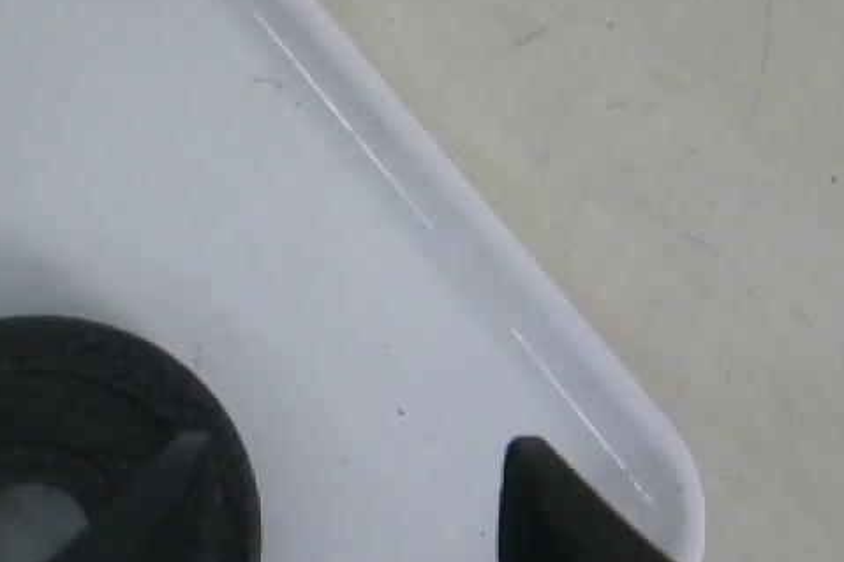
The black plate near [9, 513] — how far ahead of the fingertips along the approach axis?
About 2.0 inches

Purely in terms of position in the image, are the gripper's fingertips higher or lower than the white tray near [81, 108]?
Lower

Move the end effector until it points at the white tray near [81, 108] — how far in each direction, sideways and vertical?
2.8 inches left, 1.3 inches up

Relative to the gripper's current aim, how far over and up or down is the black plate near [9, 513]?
3.0 inches left, 1.6 inches down

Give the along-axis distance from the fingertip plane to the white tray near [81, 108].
About 4.4 inches

